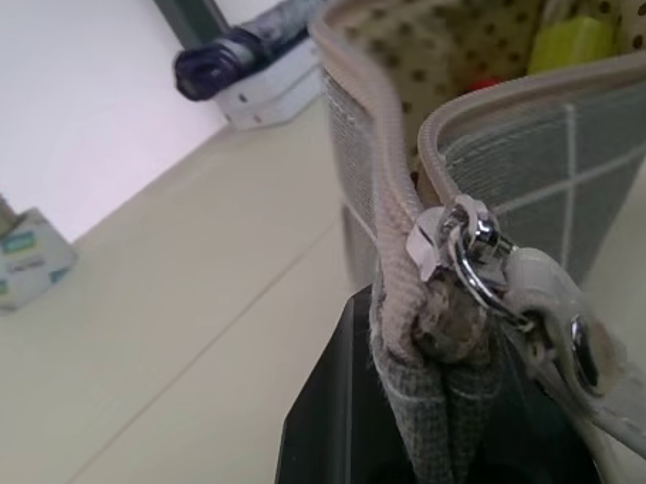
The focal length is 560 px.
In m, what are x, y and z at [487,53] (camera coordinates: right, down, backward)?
(0.052, -0.060, -0.176)

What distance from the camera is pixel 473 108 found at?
0.349 feet

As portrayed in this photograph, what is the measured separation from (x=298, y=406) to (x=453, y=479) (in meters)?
0.02

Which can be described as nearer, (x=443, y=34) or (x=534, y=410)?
(x=534, y=410)

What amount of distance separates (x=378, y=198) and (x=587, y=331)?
0.03m

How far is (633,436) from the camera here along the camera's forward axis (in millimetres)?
70

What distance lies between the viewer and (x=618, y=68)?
0.12 meters

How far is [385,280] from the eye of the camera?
6.5 centimetres

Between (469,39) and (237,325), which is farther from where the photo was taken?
(237,325)

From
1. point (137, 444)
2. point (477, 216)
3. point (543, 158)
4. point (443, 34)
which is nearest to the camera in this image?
point (477, 216)

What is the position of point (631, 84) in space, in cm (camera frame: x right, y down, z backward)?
(7.2, -3.7, -12.7)

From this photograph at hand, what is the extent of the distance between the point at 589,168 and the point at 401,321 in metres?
0.10

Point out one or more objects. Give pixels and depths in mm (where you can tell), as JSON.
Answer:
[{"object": "metal zipper slider", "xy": [447, 256], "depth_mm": 59}, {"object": "highlighter", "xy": [571, 43], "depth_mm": 168}, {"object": "red marker", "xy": [486, 84]}]

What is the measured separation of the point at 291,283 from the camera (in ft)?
0.98

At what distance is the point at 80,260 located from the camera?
540mm

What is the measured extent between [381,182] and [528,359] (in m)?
0.03

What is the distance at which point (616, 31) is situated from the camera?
164 mm

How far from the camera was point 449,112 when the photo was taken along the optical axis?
0.10m
